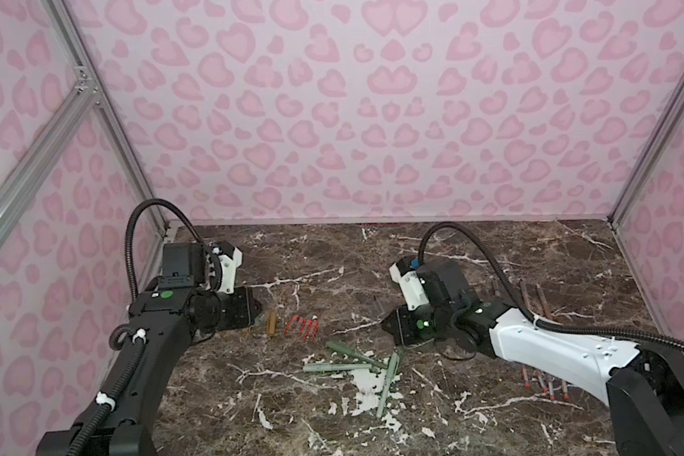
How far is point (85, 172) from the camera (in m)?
0.968
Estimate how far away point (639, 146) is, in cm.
111.1
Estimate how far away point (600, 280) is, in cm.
110.8
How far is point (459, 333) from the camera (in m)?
0.674
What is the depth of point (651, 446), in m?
0.470
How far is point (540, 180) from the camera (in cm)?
117.8
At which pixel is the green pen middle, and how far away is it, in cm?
(346, 348), 99.6 cm
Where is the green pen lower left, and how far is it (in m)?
(310, 366), 0.965 m
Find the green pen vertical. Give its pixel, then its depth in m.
(394, 363), 0.969 m
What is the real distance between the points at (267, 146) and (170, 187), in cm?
28.3
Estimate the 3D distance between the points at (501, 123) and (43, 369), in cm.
102.8
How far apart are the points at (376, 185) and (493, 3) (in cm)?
46.7
